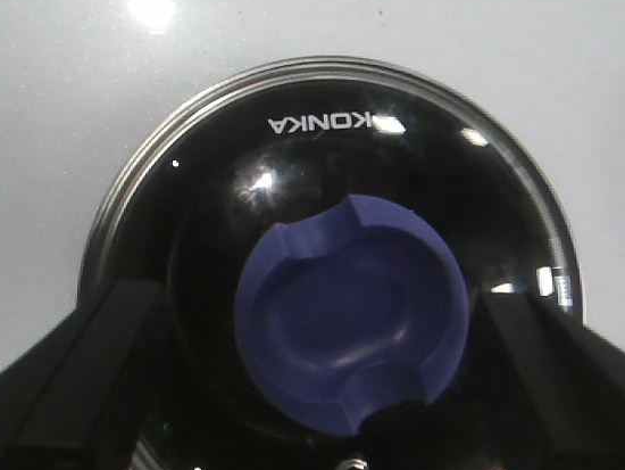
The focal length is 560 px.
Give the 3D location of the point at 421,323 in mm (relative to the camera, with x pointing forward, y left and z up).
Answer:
(145, -28, -23)

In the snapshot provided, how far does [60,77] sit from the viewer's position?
11.11 inches

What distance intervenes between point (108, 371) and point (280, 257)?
64 mm

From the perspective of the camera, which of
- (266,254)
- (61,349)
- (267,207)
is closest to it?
(61,349)

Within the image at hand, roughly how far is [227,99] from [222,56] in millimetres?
103

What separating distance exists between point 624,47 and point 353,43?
14.7cm

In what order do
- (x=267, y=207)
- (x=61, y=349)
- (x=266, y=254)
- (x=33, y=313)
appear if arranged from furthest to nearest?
1. (x=33, y=313)
2. (x=267, y=207)
3. (x=266, y=254)
4. (x=61, y=349)

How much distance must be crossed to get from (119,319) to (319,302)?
0.061 meters

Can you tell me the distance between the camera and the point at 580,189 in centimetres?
29.0

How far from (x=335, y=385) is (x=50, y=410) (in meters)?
0.081

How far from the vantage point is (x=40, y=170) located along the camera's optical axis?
0.919 feet

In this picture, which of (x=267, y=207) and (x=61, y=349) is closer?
(x=61, y=349)

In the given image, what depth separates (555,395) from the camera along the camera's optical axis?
8.5cm

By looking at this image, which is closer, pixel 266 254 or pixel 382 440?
pixel 266 254

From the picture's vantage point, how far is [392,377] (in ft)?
0.477

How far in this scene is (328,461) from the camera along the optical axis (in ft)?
0.611

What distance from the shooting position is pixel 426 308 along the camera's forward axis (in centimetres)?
14.5

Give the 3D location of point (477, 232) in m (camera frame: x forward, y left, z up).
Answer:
(0.191, -0.057, 0.001)

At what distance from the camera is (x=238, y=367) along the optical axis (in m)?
0.184

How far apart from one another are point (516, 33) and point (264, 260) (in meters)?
0.224

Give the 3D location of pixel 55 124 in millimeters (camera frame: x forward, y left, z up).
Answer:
(281, 130, 56)

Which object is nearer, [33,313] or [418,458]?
[418,458]

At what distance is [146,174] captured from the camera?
0.633ft
